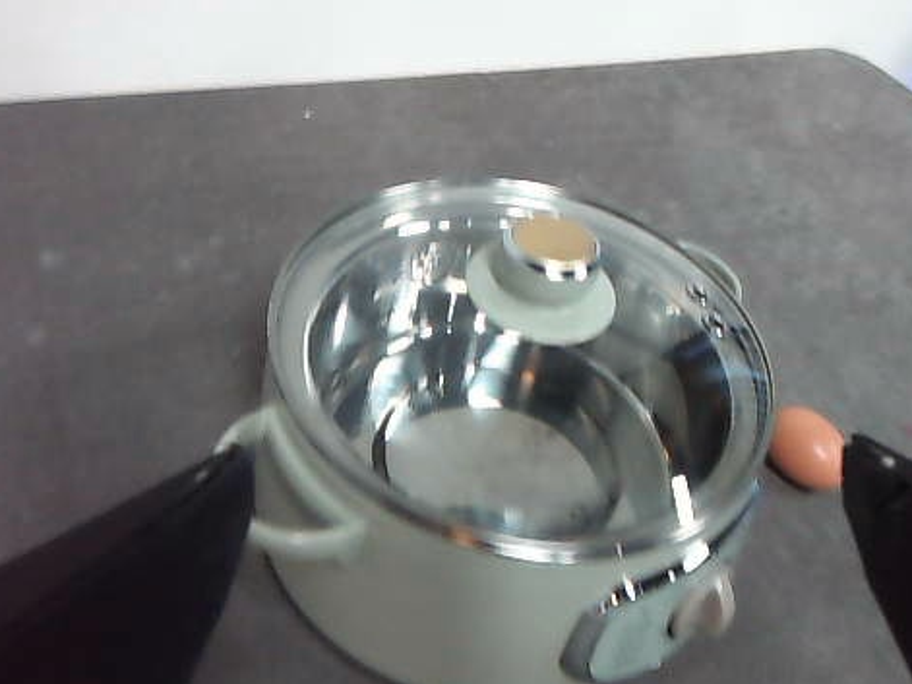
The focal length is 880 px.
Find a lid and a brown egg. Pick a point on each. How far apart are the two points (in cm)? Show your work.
Lid: pixel (519, 367), depth: about 50.7 cm
Brown egg: pixel (808, 444), depth: about 55.4 cm
Difference in the image plane: about 18.7 cm
Depth difference = 55.4 - 50.7 = 4.7 cm
Distance = sqrt(difference in the image plane^2 + depth difference^2) = sqrt(18.7^2 + 4.7^2) = 19.3 cm
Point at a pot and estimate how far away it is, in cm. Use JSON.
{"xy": [510, 427], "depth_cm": 51.9}
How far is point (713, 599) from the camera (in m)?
0.374
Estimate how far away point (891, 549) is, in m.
0.117
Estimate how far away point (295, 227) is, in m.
0.653
